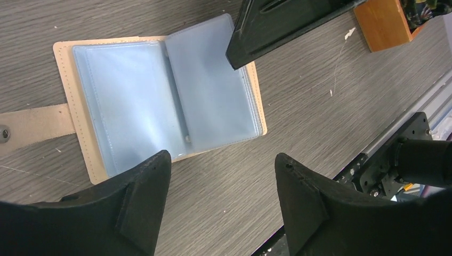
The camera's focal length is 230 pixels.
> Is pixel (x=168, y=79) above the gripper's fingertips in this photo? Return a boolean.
true
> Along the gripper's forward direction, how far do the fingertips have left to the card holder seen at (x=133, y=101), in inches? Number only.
1.8
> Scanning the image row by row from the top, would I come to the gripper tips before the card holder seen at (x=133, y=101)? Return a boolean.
false
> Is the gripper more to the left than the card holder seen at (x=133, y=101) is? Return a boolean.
false
